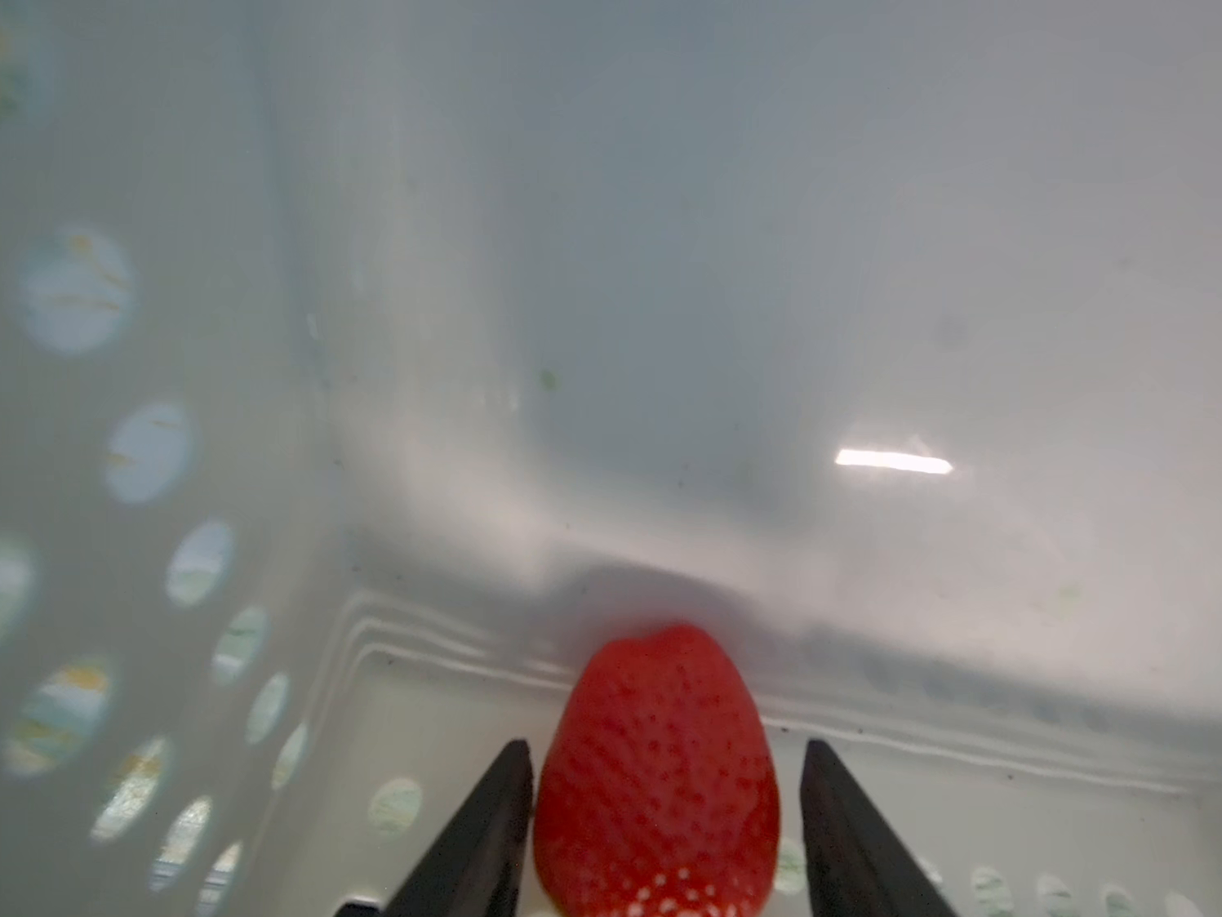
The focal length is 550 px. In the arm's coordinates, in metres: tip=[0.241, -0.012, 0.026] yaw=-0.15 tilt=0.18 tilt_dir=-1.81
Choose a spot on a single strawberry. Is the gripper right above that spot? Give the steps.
Single strawberry: pixel (659, 787)
Where the gripper would land: (654, 771)
Offset right in the image: about 0.001 m
Offset up in the image: about 0.012 m (measured parallel to the ground, though from here the point appears below the landing spot)
Image right, in the arm's axes = (cos(yaw), sin(yaw)) = (cos(-0.15), sin(-0.15)) = (0.989, -0.149)
Image up, in the arm's axes = (-sin(yaw), cos(yaw)) = (0.149, 0.989)
Move = offset right * image right + offset up * image up = 0.001 * (0.989, -0.149) + 0.012 * (0.149, 0.989) = (0.003, 0.012) m
Target = tip + move = (0.241, -0.012) + (0.003, 0.012) = (0.244, 0.000) m
Length of the move = sqrt(0.003^2 + 0.012^2) = 0.012 m
Lined up (within 0.02 m)? 0.012 < 0.02, so yes
